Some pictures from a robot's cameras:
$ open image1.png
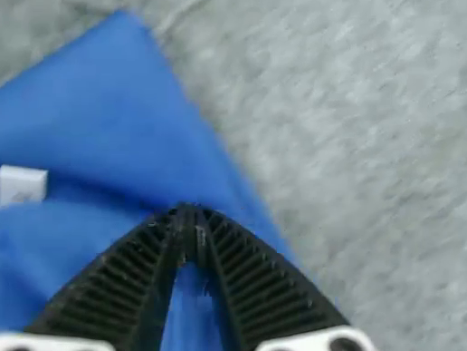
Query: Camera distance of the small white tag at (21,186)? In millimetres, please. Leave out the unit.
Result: 137
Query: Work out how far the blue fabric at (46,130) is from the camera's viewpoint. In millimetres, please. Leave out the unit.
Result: 133
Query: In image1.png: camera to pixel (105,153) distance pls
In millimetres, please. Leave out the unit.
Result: 138
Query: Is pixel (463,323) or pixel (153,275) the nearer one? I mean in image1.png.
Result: pixel (153,275)
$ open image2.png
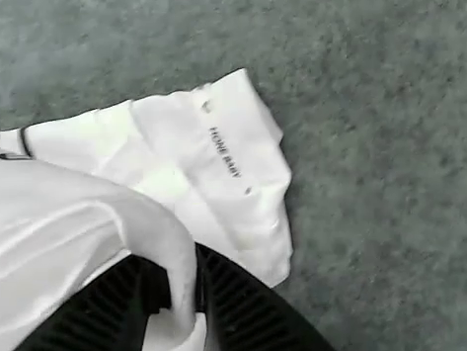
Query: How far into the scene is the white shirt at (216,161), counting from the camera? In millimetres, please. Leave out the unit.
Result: 225
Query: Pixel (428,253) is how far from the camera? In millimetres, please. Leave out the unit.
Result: 245
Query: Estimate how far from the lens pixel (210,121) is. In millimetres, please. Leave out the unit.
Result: 225
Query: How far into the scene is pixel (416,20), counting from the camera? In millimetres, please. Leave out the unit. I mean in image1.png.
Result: 144
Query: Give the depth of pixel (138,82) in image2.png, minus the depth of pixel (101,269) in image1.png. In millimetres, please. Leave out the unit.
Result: 129
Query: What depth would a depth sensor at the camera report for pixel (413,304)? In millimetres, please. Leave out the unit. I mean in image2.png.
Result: 245
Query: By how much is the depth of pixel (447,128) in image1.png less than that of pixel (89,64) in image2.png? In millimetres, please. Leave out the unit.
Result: 67
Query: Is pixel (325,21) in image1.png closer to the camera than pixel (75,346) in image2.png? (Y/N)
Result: N
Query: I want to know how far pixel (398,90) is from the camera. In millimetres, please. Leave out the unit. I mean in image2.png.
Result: 242
